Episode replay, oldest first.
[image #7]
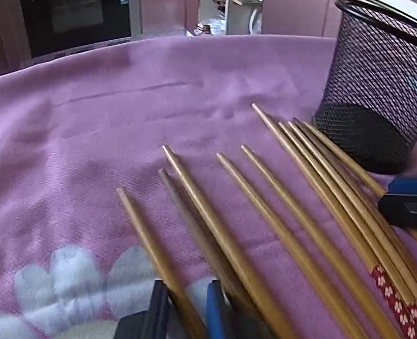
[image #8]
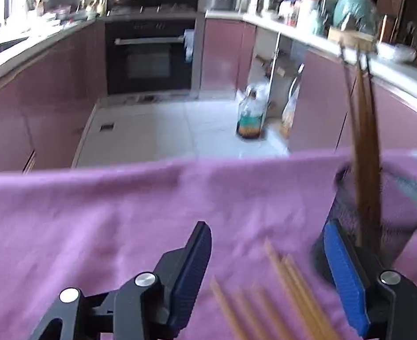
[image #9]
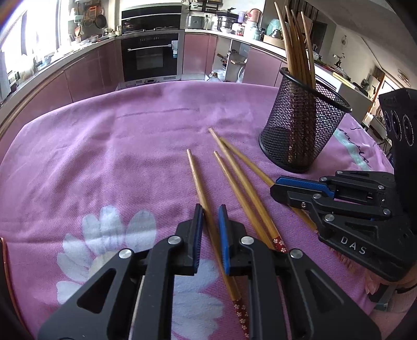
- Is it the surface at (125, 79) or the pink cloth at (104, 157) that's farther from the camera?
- The surface at (125, 79).
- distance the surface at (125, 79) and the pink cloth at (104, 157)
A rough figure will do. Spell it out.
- Two thousand one hundred forty-six millimetres.
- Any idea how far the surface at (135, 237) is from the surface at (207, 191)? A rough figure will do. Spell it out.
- Seventy-three millimetres.
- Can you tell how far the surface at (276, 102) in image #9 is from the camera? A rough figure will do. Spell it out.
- One hundred fifty-one millimetres.
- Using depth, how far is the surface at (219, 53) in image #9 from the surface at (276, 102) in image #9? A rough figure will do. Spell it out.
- One thousand eight hundred seventy-seven millimetres.
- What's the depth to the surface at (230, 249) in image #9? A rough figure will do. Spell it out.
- Seventy-three millimetres.
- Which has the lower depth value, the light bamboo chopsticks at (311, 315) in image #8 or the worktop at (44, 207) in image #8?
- The light bamboo chopsticks.
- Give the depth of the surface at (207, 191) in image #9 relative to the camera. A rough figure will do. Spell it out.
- One hundred thirty-nine millimetres.
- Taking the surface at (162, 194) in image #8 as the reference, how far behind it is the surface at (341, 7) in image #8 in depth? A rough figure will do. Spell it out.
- Nine hundred sixty-nine millimetres.
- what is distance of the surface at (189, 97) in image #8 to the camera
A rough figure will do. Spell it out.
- Two thousand two hundred fifty millimetres.
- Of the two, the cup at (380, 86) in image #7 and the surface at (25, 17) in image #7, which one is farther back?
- The surface at (25, 17) in image #7.
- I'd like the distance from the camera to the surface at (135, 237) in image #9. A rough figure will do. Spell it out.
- One hundred three millimetres.
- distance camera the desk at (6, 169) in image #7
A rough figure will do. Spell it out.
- One hundred sixty-five millimetres.
